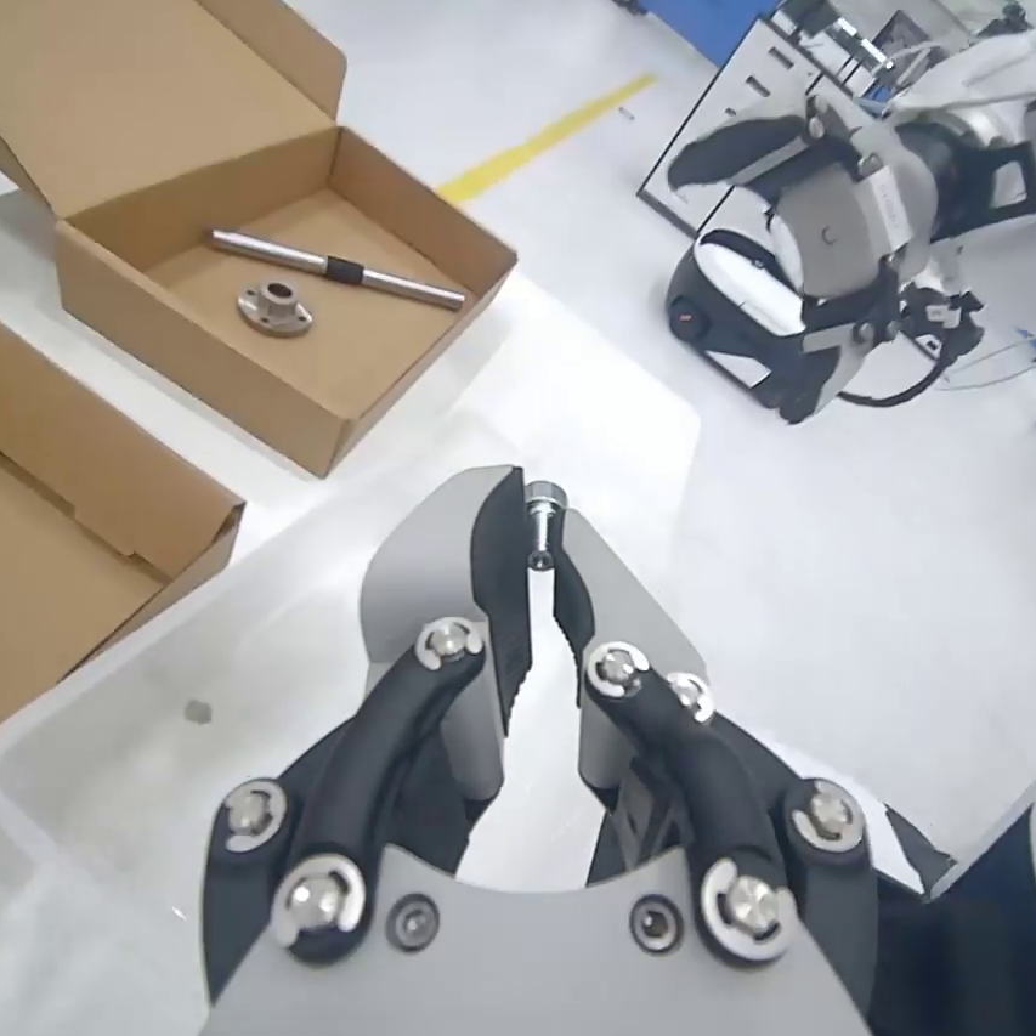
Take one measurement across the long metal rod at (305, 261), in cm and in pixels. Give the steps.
True size: about 23.5 cm
Endpoints: (210, 237), (464, 302)
Size in pixels = sqrt((464 - 210)^2 + (302 - 237)^2) = 262 px
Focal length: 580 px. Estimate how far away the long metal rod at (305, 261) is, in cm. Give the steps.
Depth = focal length * true size / size in pixels = 580 * 23.5 / 262 = 52.0 cm
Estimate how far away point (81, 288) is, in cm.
37.9
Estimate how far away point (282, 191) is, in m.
0.537
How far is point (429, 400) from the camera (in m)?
0.526
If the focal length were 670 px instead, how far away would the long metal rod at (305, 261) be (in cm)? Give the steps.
Depth = focal length * true size / size in pixels = 670 * 23.5 / 262 = 60.1 cm
